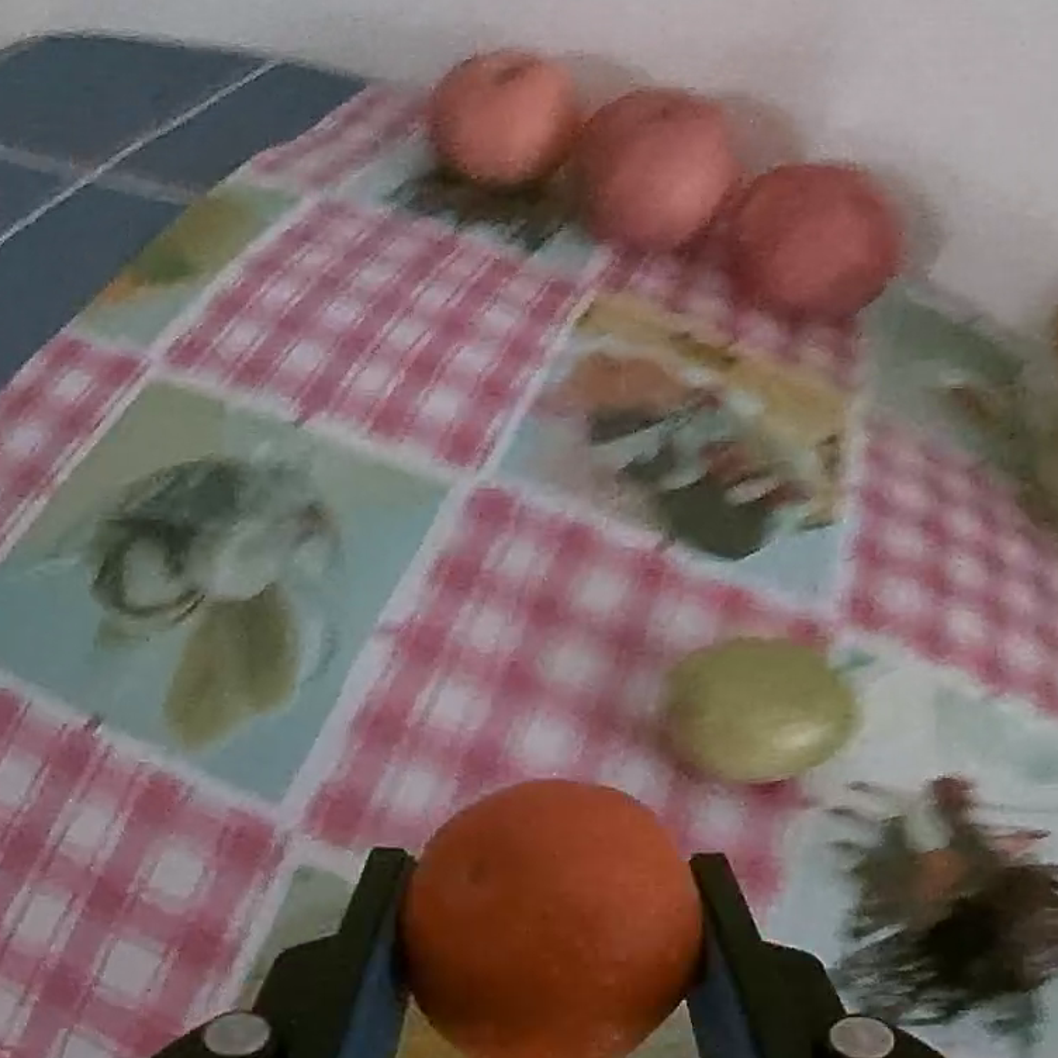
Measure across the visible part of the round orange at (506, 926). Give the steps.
Physical size: about 3.5 cm
Edges: (400, 926), (701, 926)
Size in pixels = 701 - 400 = 301 px
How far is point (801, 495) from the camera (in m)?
0.297
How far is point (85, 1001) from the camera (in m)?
0.171
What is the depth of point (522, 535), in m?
0.264
